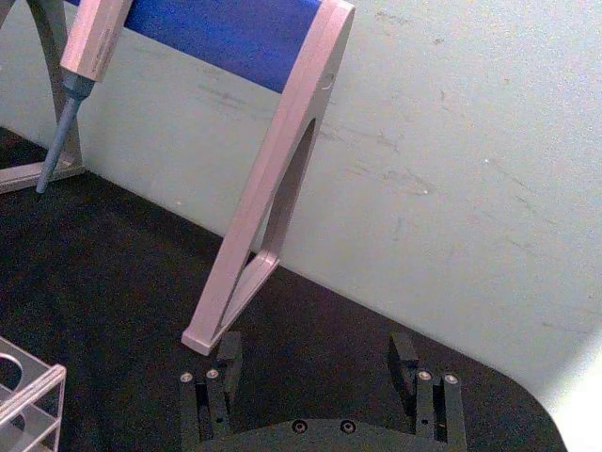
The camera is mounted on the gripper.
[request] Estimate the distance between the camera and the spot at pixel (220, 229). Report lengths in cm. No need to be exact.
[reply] 47 cm
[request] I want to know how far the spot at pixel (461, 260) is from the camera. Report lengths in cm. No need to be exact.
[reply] 40 cm
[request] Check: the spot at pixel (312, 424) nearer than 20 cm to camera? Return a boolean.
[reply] True
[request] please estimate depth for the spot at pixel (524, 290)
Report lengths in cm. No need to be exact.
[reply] 39 cm
